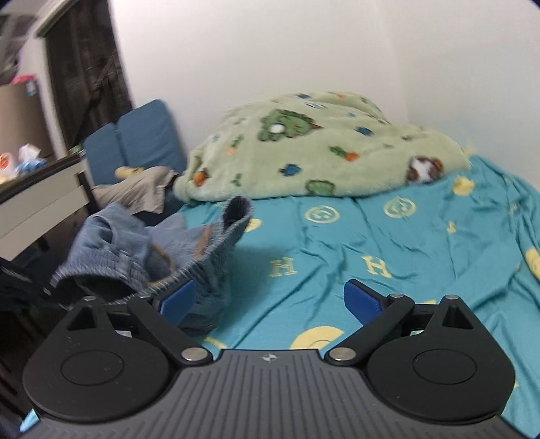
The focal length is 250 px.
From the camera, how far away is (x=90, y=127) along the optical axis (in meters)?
1.351

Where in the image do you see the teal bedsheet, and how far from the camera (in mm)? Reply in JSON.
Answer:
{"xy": [405, 243], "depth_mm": 360}

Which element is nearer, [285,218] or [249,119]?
[285,218]

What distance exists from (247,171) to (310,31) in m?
0.868

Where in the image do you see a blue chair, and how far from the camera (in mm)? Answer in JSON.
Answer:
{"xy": [135, 138], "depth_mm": 1185}

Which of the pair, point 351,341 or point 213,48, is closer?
point 351,341

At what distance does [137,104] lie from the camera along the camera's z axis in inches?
46.92

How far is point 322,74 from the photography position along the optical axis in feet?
3.463

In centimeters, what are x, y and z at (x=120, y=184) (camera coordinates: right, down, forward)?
(-66.9, -16.1, 97.5)

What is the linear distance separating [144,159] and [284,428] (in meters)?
1.415

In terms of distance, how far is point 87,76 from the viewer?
1.197 metres

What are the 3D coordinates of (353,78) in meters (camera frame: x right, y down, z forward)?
(0.409, -0.696, 1.045)

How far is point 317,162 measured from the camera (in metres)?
0.624

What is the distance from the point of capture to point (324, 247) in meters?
0.398

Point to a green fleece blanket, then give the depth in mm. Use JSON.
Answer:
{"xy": [314, 159], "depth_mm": 633}

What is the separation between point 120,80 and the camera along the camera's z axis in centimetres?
119.8

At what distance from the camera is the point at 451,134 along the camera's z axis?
28.60 inches

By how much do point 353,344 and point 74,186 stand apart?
911mm

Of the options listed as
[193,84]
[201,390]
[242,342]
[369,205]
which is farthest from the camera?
[193,84]

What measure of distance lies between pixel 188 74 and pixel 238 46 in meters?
0.300
